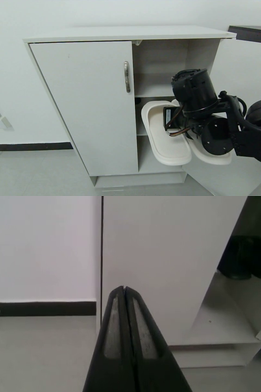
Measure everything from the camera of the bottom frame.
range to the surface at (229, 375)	83.0 cm
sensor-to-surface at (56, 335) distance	86.5 cm
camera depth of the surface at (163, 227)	44.6 cm
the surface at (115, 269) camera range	48.1 cm
